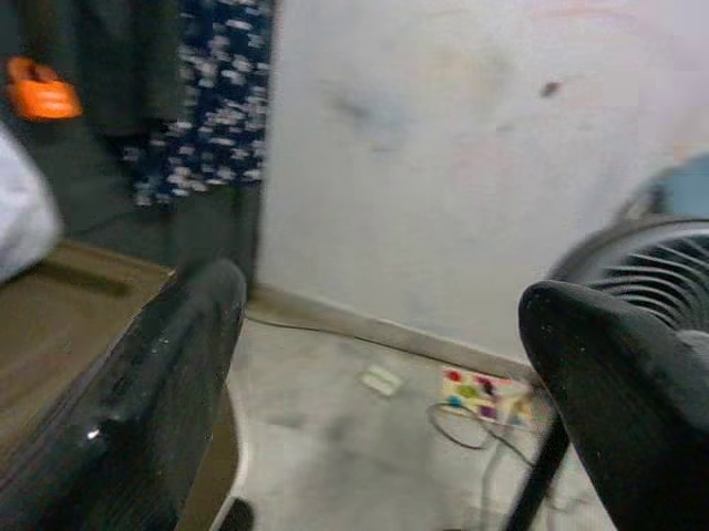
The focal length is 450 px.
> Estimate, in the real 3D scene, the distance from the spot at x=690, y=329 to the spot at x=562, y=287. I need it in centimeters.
43.5
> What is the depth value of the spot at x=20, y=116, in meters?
0.623
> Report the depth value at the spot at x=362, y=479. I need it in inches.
38.9
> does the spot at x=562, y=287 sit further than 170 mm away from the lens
No.
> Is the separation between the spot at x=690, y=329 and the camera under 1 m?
Yes.
